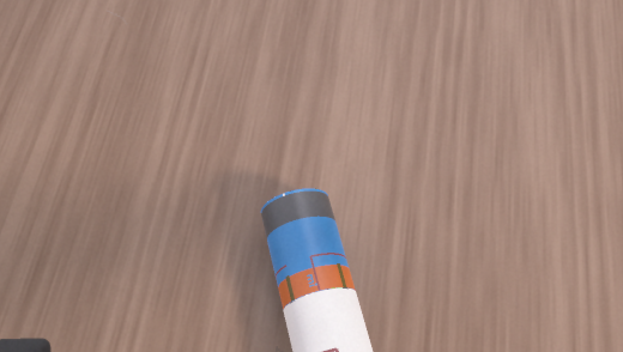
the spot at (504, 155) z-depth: 22.3 cm
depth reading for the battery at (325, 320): 18.0 cm
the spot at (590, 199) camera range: 21.5 cm
